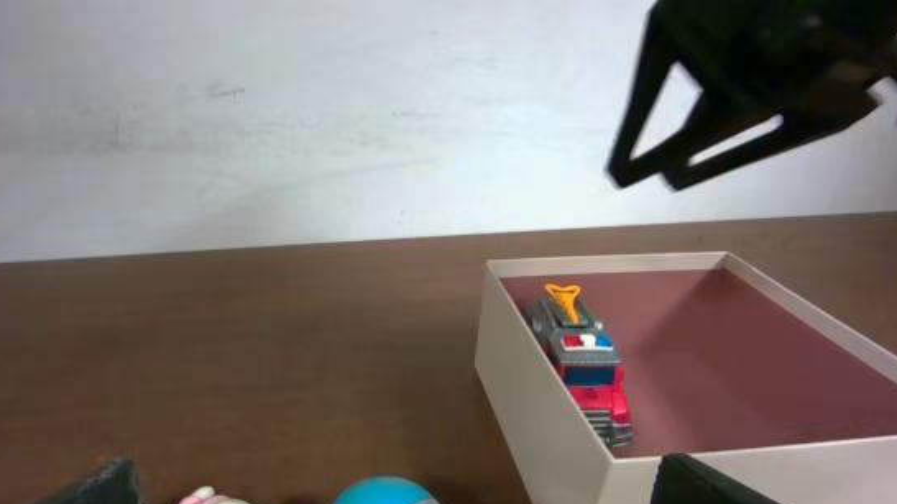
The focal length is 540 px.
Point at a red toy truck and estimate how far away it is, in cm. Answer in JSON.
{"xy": [575, 342], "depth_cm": 32.6}
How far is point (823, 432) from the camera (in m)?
0.323
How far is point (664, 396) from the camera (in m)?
0.395
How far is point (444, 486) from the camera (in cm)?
31.7
